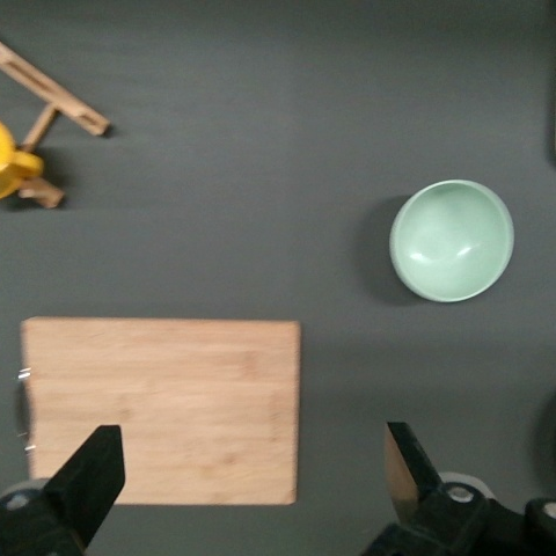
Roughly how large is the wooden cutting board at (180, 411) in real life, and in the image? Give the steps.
True size ≈ 33.4 cm
Edges: (30, 409), (297, 413)
Size in pixels = √((297 − 30)² + (413 − 409)²) = 267 px
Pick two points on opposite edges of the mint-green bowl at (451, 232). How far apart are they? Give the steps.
True size ≈ 14.0 cm
Edges: (451, 180), (451, 301)
Size in pixels = 301 − 180 = 121 px
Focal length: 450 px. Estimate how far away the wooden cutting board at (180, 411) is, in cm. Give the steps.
Distance = focal length × true size / size in pixels = 450 × 33.4 / 267 = 56.3 cm
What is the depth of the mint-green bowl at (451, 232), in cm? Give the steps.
Distance = focal length × true size / size in pixels = 450 × 14.0 / 121 = 52.1 cm
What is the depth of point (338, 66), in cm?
52.5
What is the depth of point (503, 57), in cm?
53.0
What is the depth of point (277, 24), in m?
0.52
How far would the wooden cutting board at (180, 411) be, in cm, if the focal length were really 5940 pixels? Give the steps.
Distance = focal length × true size / size in pixels = 5940 × 33.4 / 267 = 743.1 cm
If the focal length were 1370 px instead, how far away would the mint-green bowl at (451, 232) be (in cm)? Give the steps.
Distance = focal length × true size / size in pixels = 1370 × 14.0 / 121 = 158.5 cm
